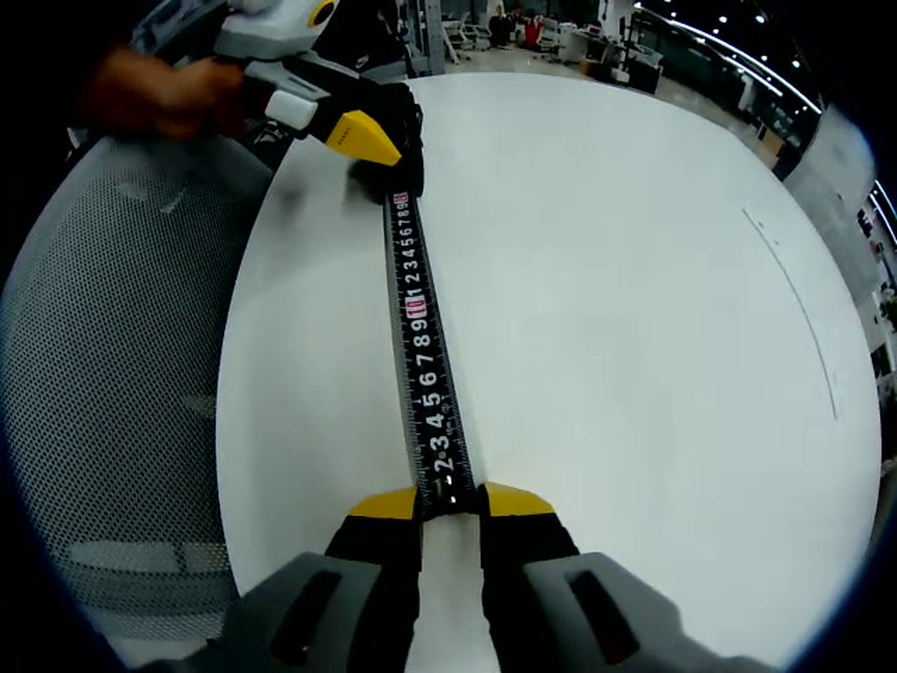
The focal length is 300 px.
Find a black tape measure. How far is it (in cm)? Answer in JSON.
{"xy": [435, 433], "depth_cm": 12.5}
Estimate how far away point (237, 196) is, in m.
0.221
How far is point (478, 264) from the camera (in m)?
0.179
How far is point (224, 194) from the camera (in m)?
0.205
